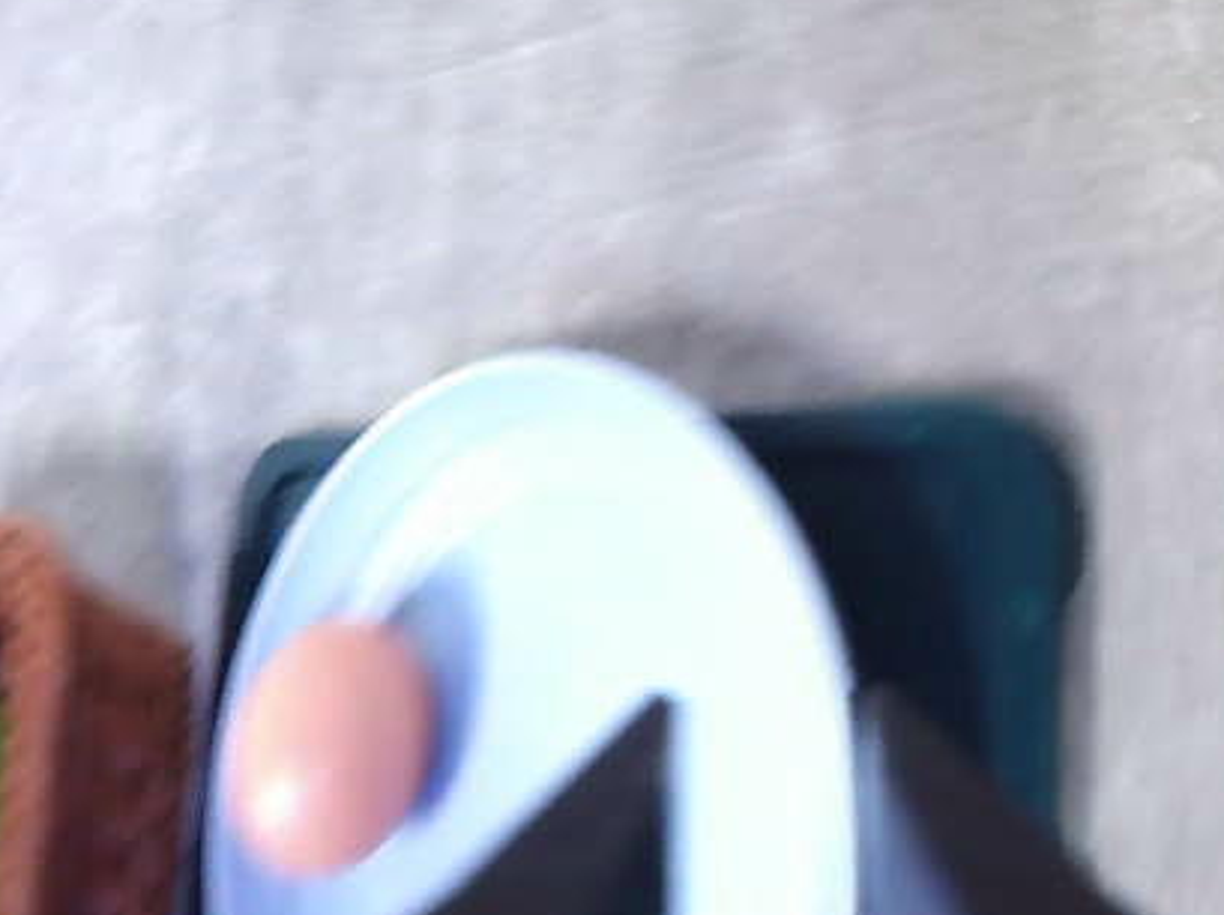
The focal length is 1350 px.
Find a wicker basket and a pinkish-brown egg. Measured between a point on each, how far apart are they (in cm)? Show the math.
Wicker basket: at (91, 680), depth ≈ 37.4 cm
Pinkish-brown egg: at (330, 752), depth ≈ 31.4 cm
Offset in the image plane ≈ 8.5 cm
Depth offset = 37.4 − 31.4 = 6.0 cm
Total distance = √(offset in the image plane² + depth offset²) = √(8.5² + 6.0²) = 10.4 cm
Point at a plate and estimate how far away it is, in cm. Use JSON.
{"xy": [549, 515], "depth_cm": 31.8}
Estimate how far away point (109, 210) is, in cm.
50.9
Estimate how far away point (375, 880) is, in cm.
33.9
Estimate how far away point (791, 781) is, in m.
0.264
